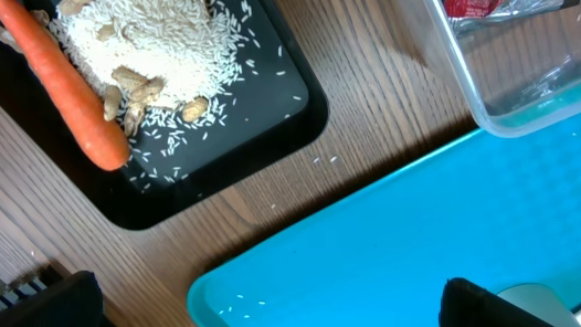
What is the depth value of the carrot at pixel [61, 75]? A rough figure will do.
235 mm

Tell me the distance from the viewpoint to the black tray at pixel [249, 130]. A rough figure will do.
281 mm

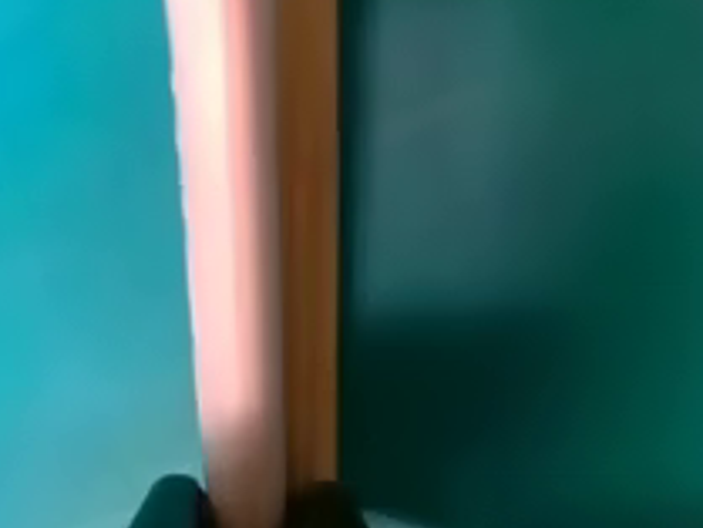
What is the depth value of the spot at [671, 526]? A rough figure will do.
100 mm

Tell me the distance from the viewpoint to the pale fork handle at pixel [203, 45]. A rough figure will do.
93 mm

